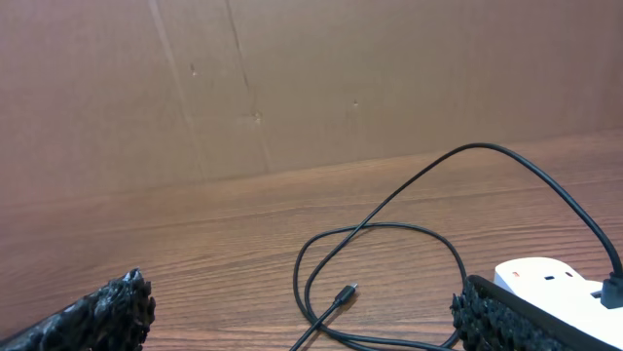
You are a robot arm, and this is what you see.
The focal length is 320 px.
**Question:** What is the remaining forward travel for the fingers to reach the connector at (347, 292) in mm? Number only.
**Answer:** 168

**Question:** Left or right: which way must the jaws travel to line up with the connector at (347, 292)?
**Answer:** right

